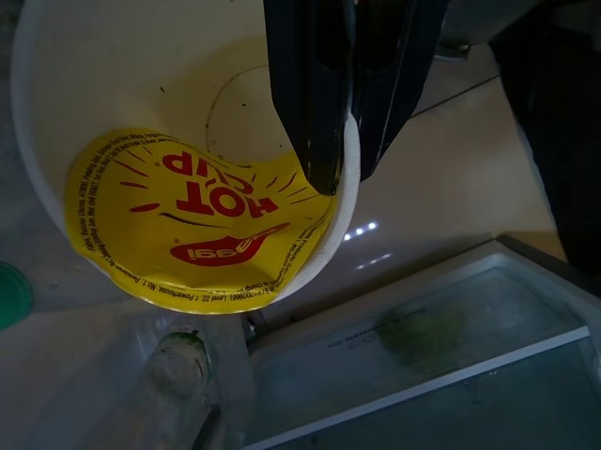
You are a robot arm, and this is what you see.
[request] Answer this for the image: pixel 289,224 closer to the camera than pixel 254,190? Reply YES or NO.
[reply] YES
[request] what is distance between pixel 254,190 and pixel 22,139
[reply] 83 millimetres
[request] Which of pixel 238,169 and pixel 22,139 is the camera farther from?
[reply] Pixel 238,169
